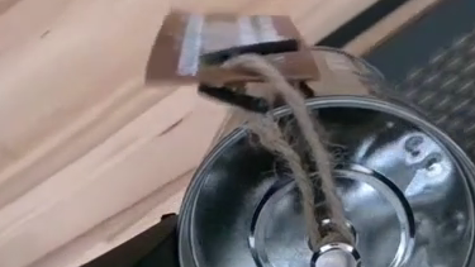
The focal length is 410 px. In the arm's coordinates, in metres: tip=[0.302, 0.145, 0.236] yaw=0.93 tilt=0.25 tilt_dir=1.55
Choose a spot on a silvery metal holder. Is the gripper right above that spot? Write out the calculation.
Silvery metal holder: pixel (335, 266)
Spot straight below the gripper: (335, 237)
Error right in the image ≈ -0.006 m
Error up in the image ≈ 0.001 m
Image right, in the arm's axes = (cos(yaw), sin(yaw)) = (cos(0.93), sin(0.93)) = (0.598, 0.802)
Image up, in the arm's axes = (-sin(yaw), cos(yaw)) = (-0.802, 0.598)
Move = error right * image right + error up * image up = -0.006 * (0.598, 0.802) + 0.001 * (-0.802, 0.598) = (-0.004, -0.004) m
New position = tip + move = (0.302, 0.145) + (-0.004, -0.004) = (0.298, 0.141) m
Distance to move = sqrt((-0.004)^2 + (-0.004)^2) = 0.006 m
Lined up (within 0.02 m)? 0.006 < 0.02, so yes
